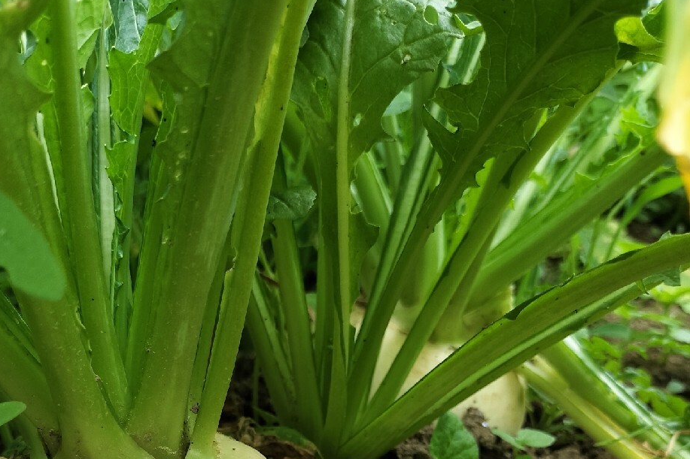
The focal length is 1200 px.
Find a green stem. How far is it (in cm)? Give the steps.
Position in the image: (297, 330)
Endpoints: (281, 221), (312, 439)
Size in pixels = √((312 - 281)² + (439 - 221)²) = 220 px
Physical size ≈ 9.3 cm
Distance = focal length · physical size / size in pixels = 1200 · 9.3 / 220 = 50.7 cm
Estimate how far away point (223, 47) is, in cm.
34.5
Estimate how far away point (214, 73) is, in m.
0.351
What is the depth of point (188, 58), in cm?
34.8
